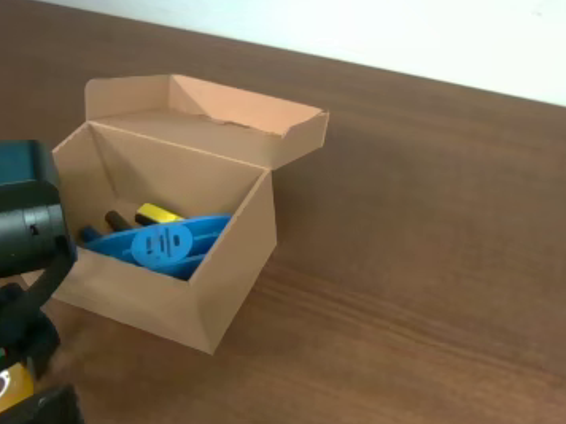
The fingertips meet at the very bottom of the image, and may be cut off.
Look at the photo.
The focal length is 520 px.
> Report the depth value at the tape roll @ x=8, y=388.
Approximately 38.3cm.
> Estimate how far the tape roll @ x=8, y=388 sits to the left or right of the gripper tips.
Left 24.5cm.
